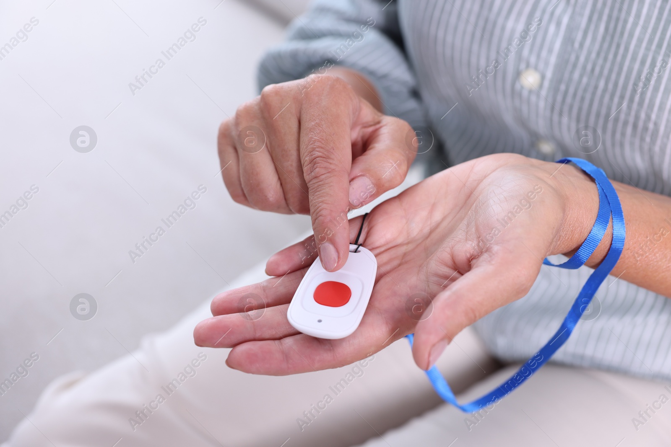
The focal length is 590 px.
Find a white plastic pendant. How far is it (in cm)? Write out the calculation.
Pixel: (334, 296)
Opposite edges: (300, 330), (374, 256)
Size in pixels = √((374 - 300)² + (330 - 256)²) = 105 px
Physical size ≈ 5.0 cm
Depth = focal length · physical size / size in pixels = 590 · 5.0 / 105 = 28.1 cm
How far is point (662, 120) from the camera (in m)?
0.313
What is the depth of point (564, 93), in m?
0.346
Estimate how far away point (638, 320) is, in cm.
34.5
